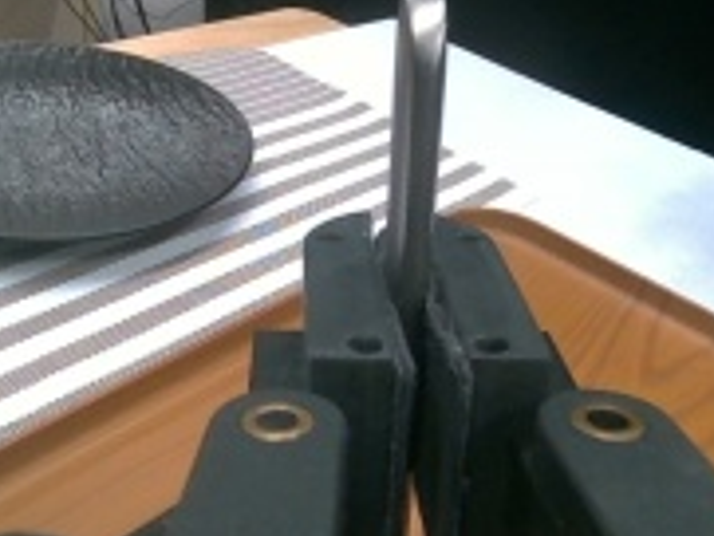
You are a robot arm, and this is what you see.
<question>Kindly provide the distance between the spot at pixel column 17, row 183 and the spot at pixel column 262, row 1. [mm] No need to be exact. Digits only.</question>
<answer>1254</answer>
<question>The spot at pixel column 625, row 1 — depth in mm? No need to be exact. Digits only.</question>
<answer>1159</answer>
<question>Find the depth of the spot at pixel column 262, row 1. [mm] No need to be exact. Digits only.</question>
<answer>1563</answer>
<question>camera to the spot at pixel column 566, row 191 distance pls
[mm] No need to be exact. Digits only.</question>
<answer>512</answer>
